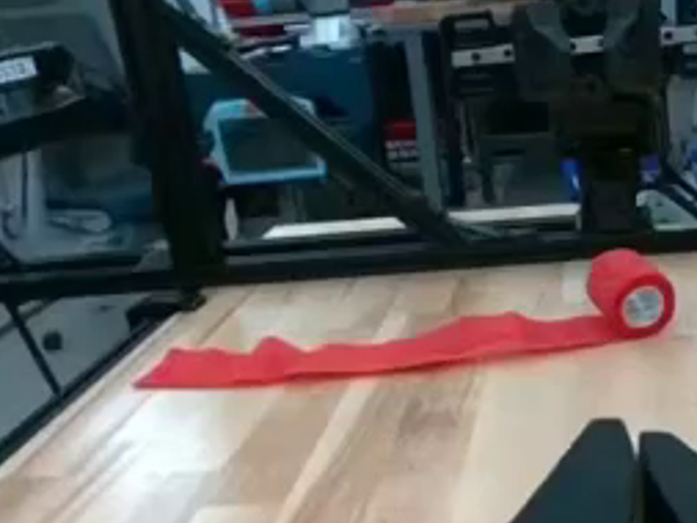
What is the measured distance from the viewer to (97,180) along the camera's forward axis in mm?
3215

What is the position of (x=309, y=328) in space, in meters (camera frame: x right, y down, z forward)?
(-0.025, 0.050, 0.677)

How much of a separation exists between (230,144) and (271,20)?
0.360 m

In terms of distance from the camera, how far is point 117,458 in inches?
21.03

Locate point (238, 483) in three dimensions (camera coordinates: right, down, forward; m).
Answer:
(-0.055, 0.116, 0.480)

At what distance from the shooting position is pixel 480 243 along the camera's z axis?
0.741 meters

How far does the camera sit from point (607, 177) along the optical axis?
2.310 ft

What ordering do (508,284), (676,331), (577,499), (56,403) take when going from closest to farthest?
(577,499), (676,331), (56,403), (508,284)

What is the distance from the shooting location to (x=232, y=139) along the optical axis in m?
2.625

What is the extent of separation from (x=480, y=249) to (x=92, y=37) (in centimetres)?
277.8

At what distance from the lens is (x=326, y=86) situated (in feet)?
8.302

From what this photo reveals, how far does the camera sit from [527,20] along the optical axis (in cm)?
54.1

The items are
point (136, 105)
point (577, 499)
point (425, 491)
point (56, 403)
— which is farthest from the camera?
point (136, 105)

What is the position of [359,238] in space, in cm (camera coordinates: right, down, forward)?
(1.4, -2.0, 82.5)

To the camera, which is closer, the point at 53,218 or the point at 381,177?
the point at 381,177

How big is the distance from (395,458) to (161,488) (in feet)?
0.401

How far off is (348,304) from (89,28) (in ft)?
9.179

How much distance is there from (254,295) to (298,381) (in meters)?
0.192

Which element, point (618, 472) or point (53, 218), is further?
point (53, 218)

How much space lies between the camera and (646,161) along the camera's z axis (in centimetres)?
73.4

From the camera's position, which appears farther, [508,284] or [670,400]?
[508,284]

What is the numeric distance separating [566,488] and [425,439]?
0.411m

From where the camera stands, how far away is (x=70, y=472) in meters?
0.527
